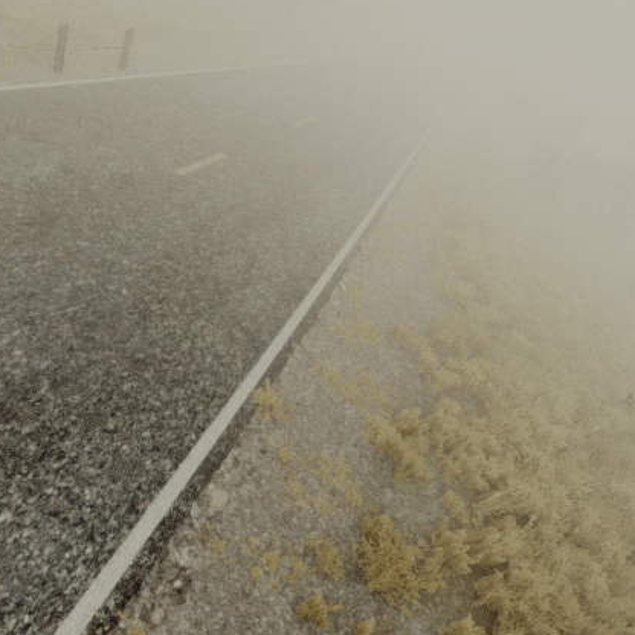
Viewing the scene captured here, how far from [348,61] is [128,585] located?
34.4 meters

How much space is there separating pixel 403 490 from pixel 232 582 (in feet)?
9.58

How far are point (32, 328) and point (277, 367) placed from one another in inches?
130

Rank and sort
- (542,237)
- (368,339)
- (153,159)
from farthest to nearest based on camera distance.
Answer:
1. (542,237)
2. (153,159)
3. (368,339)

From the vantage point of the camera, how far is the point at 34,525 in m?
3.84

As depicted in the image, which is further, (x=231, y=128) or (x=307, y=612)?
(x=231, y=128)

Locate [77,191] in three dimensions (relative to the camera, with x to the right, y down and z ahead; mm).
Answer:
(-3897, -2010, 7748)

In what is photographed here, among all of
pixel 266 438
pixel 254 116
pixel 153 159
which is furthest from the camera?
pixel 254 116

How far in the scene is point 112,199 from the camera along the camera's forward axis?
805 centimetres

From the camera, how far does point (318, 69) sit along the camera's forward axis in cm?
2593

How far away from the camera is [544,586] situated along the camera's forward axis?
19.3 feet

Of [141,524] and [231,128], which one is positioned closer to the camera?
[141,524]

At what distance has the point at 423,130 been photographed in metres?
27.0

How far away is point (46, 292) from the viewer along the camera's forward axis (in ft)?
19.1

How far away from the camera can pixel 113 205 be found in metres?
7.94

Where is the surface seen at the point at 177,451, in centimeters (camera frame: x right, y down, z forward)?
(-155, 148, 515)

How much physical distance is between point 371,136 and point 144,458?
17953mm

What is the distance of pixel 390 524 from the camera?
18.5 feet

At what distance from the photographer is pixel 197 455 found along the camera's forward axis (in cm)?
525

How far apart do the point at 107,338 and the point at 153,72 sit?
38.3 ft

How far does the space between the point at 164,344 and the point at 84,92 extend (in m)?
7.84

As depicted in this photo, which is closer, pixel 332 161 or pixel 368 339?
pixel 368 339
